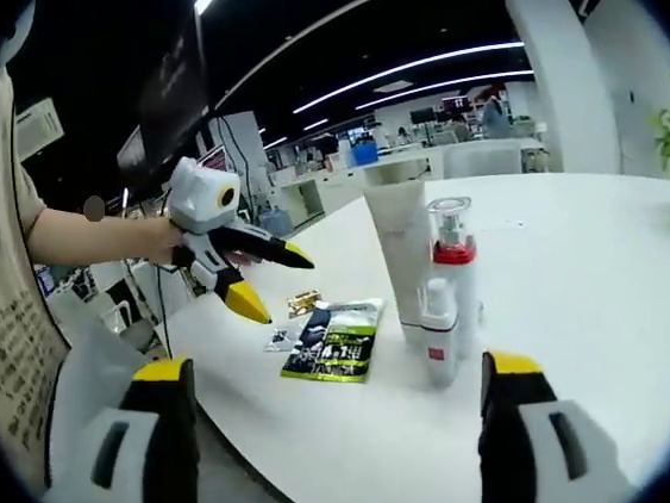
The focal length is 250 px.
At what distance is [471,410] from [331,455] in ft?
0.439

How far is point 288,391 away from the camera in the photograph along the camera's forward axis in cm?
26.2

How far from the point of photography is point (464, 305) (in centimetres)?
20.4

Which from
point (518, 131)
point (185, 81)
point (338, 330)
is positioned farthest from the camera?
point (518, 131)

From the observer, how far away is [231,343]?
1.256 feet

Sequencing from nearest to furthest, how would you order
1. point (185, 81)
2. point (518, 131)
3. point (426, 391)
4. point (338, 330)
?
1. point (426, 391)
2. point (338, 330)
3. point (185, 81)
4. point (518, 131)

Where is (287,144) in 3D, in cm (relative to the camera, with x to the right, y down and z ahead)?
(-107.7, -239.9, 521.7)

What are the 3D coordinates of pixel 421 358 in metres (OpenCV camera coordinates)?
(0.098, 0.121, 0.253)

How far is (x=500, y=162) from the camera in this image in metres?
0.925

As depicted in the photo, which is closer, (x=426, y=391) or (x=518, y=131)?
(x=426, y=391)

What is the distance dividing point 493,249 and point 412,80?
5598 mm

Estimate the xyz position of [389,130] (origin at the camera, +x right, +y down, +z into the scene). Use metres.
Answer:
(1.204, -2.661, 4.971)

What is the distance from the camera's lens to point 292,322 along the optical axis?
1.299 feet

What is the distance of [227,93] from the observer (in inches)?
131.46

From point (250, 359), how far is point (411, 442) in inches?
10.08

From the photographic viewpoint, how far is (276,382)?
28.1cm

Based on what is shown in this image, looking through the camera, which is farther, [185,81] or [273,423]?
[185,81]

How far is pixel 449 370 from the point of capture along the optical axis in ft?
0.643

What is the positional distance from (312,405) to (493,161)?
47.46 inches

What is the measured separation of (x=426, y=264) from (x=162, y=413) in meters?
0.227

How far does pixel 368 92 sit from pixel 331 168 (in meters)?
3.041

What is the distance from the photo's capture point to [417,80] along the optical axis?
14.161 ft

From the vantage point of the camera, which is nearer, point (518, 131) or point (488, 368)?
point (488, 368)
